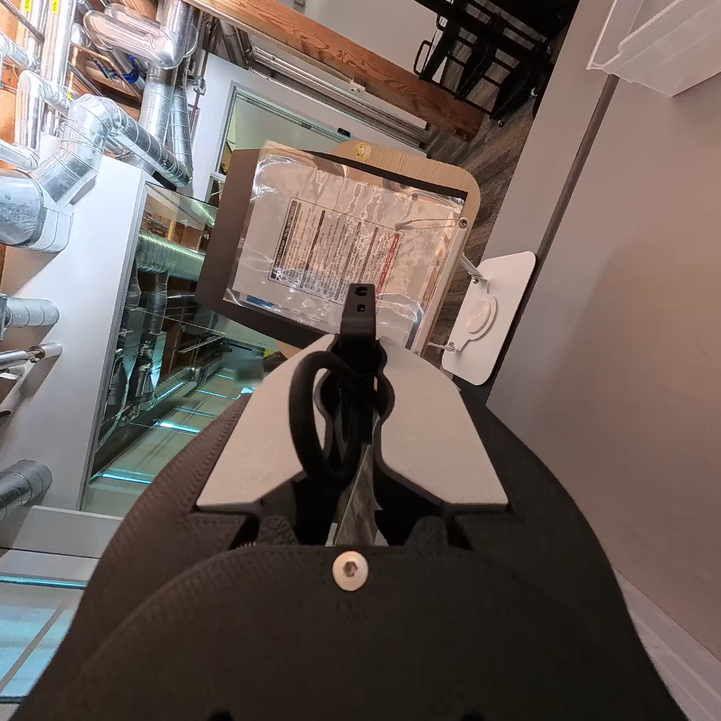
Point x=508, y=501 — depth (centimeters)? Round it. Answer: 6cm
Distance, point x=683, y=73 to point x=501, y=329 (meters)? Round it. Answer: 0.31m
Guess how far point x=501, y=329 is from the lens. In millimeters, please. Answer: 483mm
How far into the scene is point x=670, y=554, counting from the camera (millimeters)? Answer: 230mm
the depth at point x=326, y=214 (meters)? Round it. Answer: 0.45m
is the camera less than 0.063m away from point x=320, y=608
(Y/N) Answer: Y
